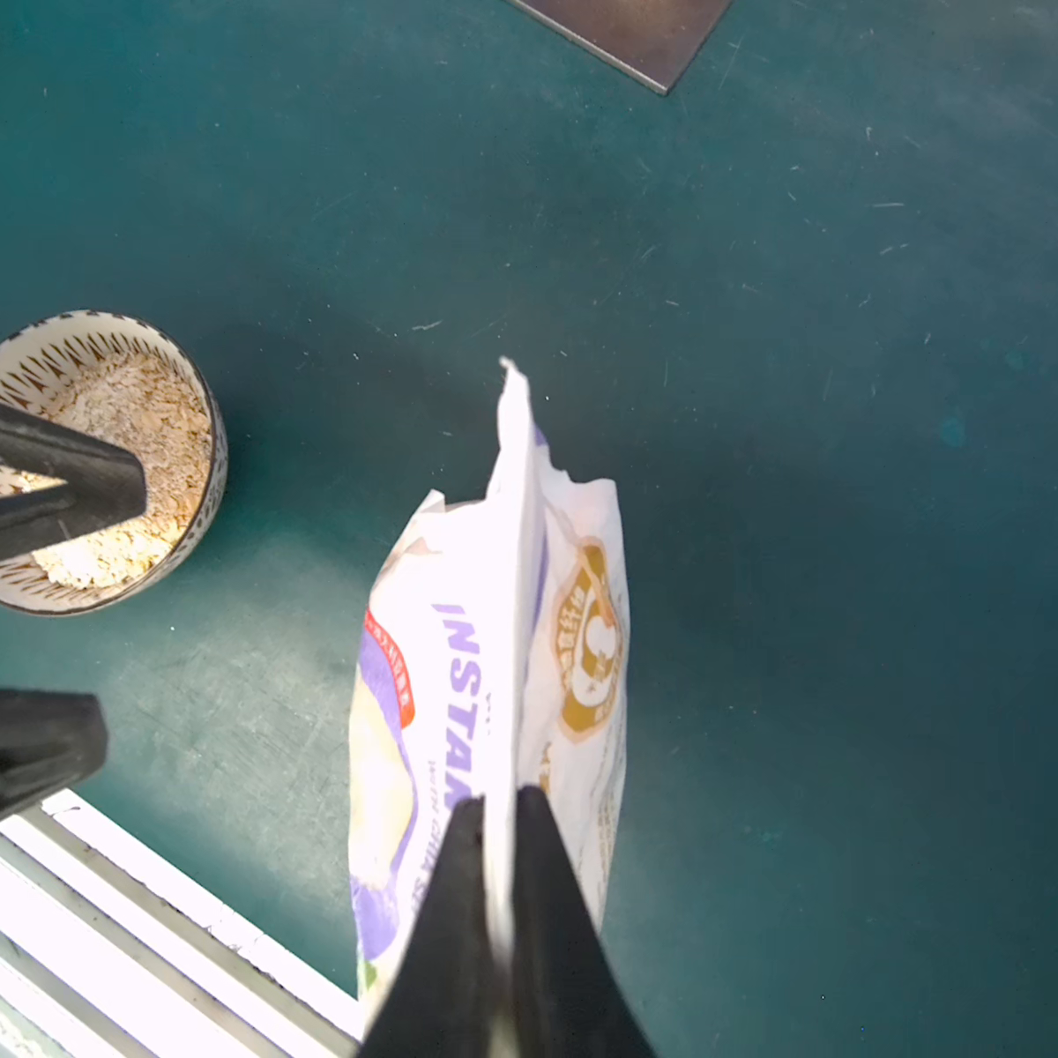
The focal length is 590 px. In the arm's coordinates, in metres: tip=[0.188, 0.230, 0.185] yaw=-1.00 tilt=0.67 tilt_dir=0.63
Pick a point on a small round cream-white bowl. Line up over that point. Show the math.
Small round cream-white bowl: at (64, 349)
Spot straight below the gripper: (481, 845)
Offset right in the image ~ -0.187 m
Offset up in the image ~ 0.143 m
Image right, in the arm's axes = (cos(yaw), sin(yaw)) = (cos(-1.00), sin(-1.00)) = (0.540, -0.841)
Image up, in the arm's axes = (-sin(yaw), cos(yaw)) = (0.841, 0.540)
Move = offset right * image right + offset up * image up = -0.187 * (0.540, -0.841) + 0.143 * (0.841, 0.540) = (0.019, 0.234) m
New position = tip + move = (0.188, 0.230) + (0.019, 0.234) = (0.207, 0.464) m
Length of the move = sqrt(0.019**2 + 0.234**2) = 0.235 m
Lined up to begin with (within 0.02 m)? 0.235 >= 0.02, so no
